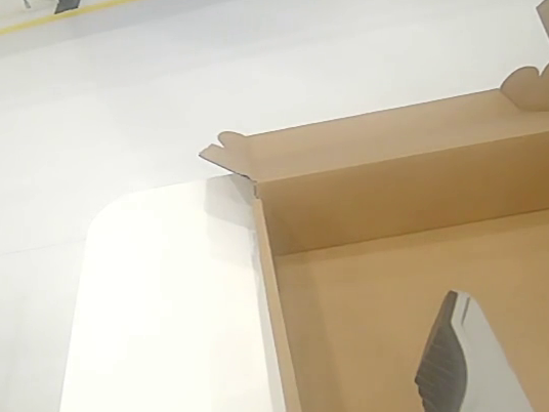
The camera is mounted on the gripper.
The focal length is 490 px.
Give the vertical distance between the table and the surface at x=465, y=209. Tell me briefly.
Measured up from the table, the surface at x=465, y=209 is at 1.6 centimeters.
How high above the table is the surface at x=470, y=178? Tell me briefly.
Measured up from the table, the surface at x=470, y=178 is at 4.1 centimeters.
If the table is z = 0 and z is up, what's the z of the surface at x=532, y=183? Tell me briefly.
Relative to the table, the height of the surface at x=532, y=183 is 2.8 centimeters.
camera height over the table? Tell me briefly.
The camera is 31.7 centimeters above the table.
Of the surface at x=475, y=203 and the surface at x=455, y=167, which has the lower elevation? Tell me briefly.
The one that's lower is the surface at x=475, y=203.
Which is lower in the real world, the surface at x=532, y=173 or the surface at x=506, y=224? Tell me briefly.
The one that's lower is the surface at x=506, y=224.
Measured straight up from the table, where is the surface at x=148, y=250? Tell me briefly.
Relative to the table, the height of the surface at x=148, y=250 is 0.0 centimeters.
